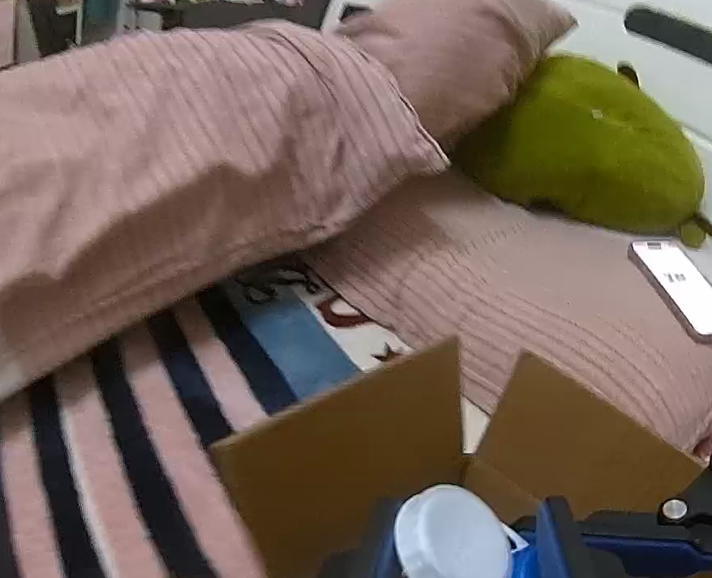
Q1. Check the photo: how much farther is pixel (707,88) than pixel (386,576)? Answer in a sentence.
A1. The front-to-back separation from pixel (386,576) back to pixel (707,88) is 17.9 inches.

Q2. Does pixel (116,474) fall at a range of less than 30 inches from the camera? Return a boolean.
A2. true

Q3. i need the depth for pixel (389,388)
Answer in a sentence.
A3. From the lens, pixel (389,388) is about 8.0 inches away.

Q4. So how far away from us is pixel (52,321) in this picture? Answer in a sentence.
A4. The estimated depth of pixel (52,321) from the camera is 14.1 inches.

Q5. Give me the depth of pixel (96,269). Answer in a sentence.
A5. The distance between the lens and pixel (96,269) is 14.7 inches.

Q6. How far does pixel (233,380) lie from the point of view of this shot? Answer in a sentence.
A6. Pixel (233,380) lies at roughly 16.7 inches from the camera.

